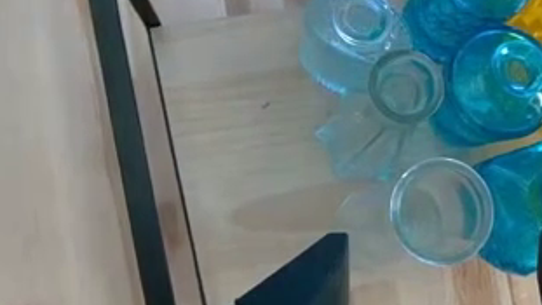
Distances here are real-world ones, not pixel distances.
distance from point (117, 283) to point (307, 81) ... 19 cm
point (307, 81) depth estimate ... 39 cm
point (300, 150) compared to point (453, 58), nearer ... point (453, 58)
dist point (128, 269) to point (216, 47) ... 16 cm
